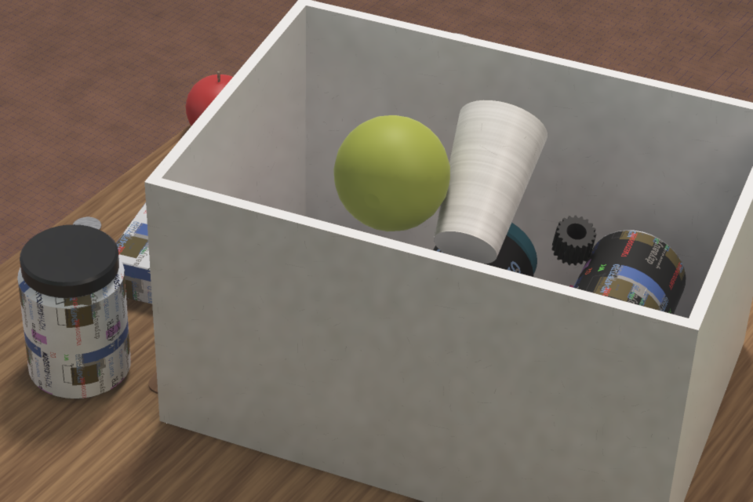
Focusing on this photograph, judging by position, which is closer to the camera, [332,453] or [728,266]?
[728,266]

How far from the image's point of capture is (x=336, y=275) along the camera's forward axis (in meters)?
1.255

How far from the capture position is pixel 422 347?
1264 millimetres

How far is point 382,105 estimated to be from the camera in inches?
58.36

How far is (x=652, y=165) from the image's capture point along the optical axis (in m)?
1.419

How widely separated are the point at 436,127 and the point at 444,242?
0.167 m

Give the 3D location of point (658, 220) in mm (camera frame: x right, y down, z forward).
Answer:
(214, -24, 1446)

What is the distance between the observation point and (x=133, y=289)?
1512 millimetres

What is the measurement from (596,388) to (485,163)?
0.633 feet

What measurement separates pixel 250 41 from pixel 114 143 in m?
0.395

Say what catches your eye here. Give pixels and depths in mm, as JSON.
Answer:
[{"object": "gear", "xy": [573, 240], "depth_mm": 1381}, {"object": "jar", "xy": [74, 311], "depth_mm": 1367}]

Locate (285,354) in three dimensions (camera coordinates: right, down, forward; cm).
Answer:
(-6.3, 7.1, 131.7)

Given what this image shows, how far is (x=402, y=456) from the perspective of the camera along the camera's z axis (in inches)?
52.44

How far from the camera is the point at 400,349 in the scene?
127.3 cm

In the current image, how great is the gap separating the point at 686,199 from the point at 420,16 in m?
2.177

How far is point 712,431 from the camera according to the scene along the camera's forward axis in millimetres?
1418

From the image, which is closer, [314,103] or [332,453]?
[332,453]
